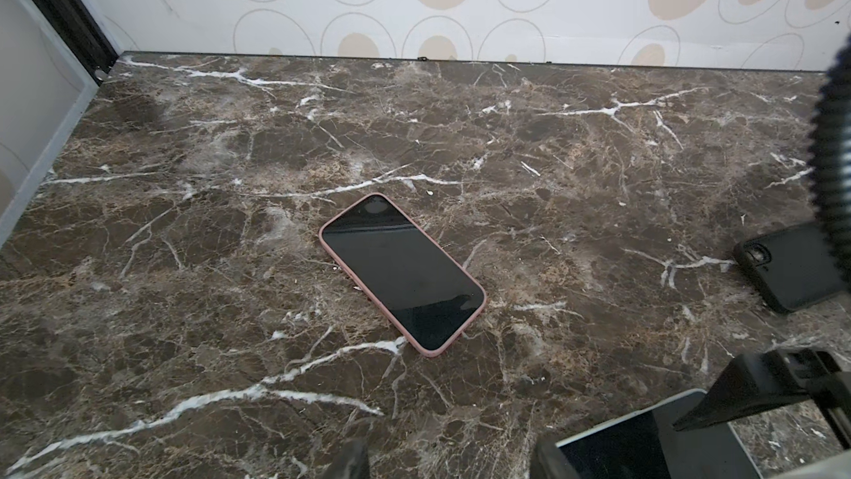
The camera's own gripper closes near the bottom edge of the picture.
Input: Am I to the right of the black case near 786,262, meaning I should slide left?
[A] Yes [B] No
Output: B
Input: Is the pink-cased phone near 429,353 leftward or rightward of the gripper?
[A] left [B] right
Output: A
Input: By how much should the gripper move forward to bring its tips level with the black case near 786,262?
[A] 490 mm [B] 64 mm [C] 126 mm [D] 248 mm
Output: D
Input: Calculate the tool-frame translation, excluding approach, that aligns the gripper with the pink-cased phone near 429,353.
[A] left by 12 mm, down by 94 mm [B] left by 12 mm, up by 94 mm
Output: A
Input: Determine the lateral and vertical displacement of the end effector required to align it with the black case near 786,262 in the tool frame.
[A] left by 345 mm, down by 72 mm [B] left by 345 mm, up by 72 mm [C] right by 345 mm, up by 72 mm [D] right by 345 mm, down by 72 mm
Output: D
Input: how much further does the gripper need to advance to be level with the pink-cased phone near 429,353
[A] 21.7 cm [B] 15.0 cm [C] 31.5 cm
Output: B
